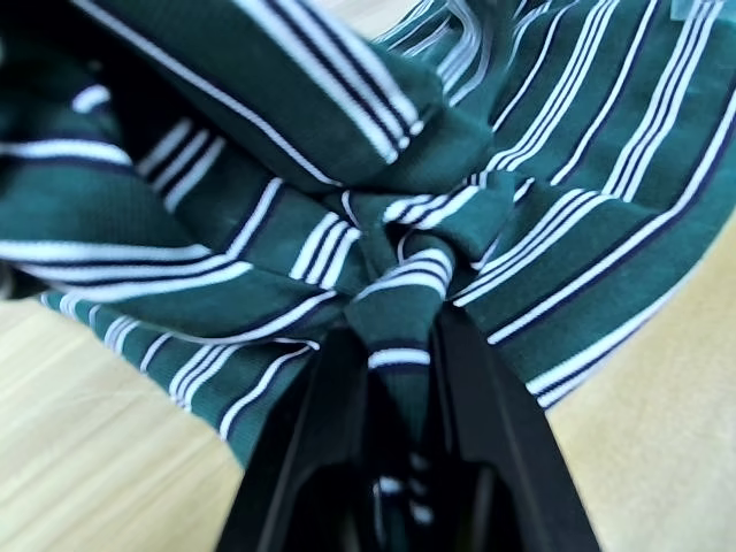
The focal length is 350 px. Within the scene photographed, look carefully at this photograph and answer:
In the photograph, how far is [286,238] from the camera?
0.10m

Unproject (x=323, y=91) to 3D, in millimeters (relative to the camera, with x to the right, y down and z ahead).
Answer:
(-13, -49, 83)

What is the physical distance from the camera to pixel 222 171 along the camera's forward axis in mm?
94

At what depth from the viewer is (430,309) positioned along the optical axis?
0.242 ft

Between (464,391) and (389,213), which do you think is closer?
(464,391)

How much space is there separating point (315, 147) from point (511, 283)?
2.58 inches

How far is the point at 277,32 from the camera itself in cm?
7.7

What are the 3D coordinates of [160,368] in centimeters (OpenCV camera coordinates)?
(-7.0, 2.3, 11.2)

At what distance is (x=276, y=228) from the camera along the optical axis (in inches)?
4.06

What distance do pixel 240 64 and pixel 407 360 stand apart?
0.07 meters

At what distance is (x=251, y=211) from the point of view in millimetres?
105

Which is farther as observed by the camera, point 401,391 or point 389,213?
point 389,213

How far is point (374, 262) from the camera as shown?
9.5 cm

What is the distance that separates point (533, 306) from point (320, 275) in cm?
5.8

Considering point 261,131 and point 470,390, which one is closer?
point 470,390

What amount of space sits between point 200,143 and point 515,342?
0.312ft

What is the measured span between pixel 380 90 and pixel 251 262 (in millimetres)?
58

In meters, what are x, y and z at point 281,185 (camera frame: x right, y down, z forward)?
(-0.029, -0.034, 0.106)

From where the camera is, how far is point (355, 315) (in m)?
0.07

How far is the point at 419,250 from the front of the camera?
8.9 cm
